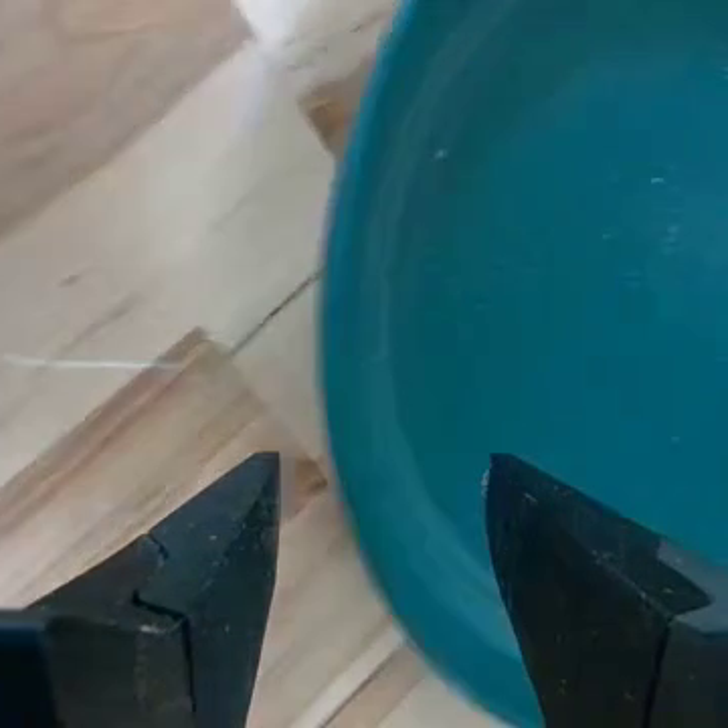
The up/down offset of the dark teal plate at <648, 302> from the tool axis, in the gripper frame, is 1.7 cm up.
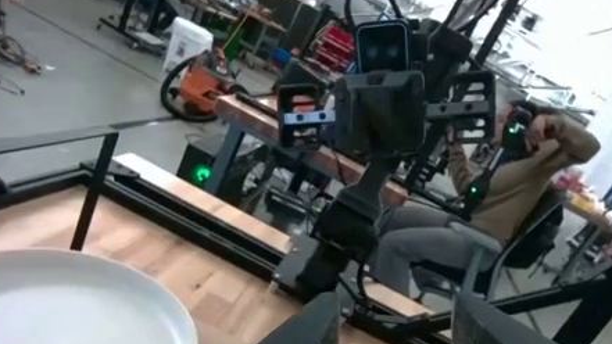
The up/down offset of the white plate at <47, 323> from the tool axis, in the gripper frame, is 12.4 cm down.
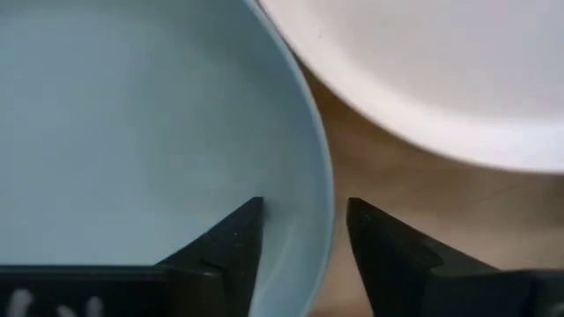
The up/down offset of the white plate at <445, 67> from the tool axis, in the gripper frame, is 5.3 cm up.
